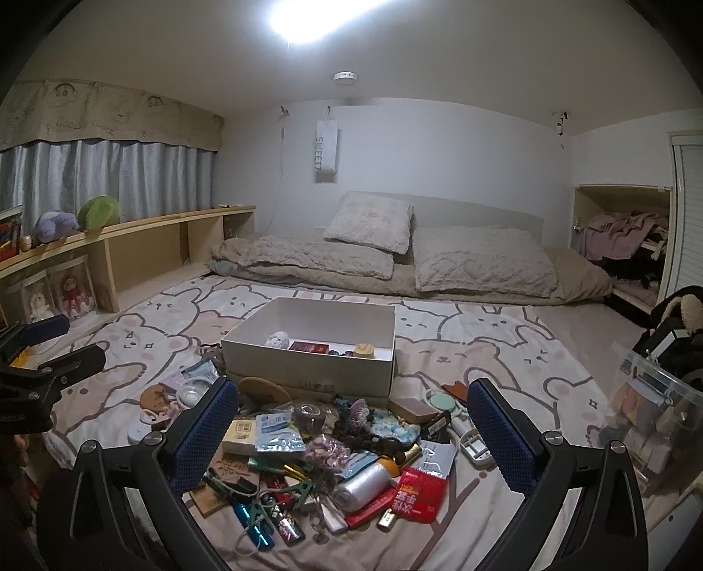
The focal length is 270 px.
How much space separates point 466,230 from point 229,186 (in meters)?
1.409

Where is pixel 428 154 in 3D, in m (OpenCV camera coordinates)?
(0.395, -0.785, 1.250)

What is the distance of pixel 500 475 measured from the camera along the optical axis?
0.294m

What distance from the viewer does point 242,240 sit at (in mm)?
1214

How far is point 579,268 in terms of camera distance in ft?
3.233

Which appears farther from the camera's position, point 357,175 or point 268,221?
point 268,221

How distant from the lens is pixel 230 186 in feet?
4.817

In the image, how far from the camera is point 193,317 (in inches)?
29.69

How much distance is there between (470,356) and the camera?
25.04 inches

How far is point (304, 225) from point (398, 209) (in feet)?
1.820

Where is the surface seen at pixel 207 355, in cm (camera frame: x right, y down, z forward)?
(-29.0, 10.4, 47.4)

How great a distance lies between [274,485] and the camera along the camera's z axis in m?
0.285

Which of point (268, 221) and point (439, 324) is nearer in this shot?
point (439, 324)

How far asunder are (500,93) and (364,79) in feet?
2.182

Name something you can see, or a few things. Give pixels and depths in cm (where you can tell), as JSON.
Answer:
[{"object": "clear plastic bin", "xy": [659, 409]}, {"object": "white open box", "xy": [308, 367], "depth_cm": 42.3}, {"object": "dark coat", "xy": [677, 325]}]

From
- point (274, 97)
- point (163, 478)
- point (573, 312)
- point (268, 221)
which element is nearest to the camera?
point (163, 478)

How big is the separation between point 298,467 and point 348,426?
0.302ft

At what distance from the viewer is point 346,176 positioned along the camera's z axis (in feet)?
4.470
